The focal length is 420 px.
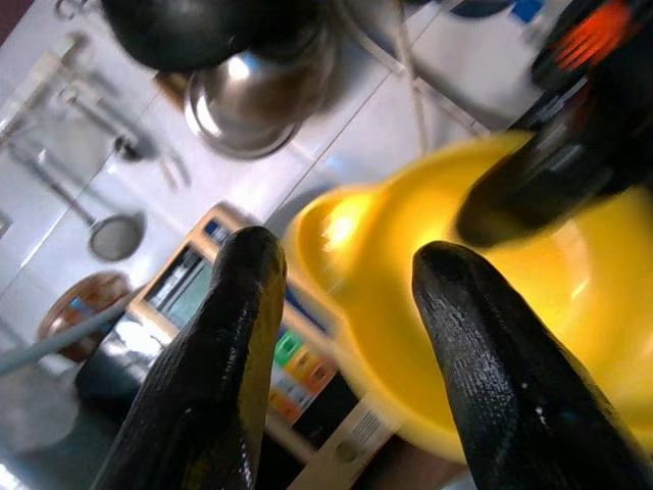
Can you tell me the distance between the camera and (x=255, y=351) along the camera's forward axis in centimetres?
6.8

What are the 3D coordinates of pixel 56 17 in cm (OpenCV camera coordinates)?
(-40.7, -34.3, 60.5)

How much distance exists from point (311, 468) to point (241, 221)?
0.816 ft

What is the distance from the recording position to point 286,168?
1.900 feet

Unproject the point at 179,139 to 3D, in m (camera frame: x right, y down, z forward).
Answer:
(-0.220, -0.158, 0.595)

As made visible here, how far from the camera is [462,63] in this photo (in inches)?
21.42

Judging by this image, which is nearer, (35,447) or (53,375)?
(35,447)

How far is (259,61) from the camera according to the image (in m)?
0.45

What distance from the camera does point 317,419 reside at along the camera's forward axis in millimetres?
383

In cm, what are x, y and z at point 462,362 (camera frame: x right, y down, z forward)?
(2.4, 2.1, 7.3)

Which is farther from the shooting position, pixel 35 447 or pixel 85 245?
pixel 85 245

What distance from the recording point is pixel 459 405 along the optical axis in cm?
7.5

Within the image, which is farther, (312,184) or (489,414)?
(312,184)

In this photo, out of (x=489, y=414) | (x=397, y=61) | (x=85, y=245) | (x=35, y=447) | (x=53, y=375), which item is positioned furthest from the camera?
(x=85, y=245)

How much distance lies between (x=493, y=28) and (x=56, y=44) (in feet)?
2.06

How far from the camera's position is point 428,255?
9.6 cm

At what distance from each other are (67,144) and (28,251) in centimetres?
18.0

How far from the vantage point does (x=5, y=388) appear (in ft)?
1.18

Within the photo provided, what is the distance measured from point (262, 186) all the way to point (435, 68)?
0.28 m

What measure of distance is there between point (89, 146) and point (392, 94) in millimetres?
452

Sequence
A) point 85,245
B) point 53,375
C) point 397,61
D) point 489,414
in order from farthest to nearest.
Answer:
point 85,245 > point 397,61 > point 53,375 > point 489,414

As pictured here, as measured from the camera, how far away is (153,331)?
1.373ft

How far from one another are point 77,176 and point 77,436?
401mm
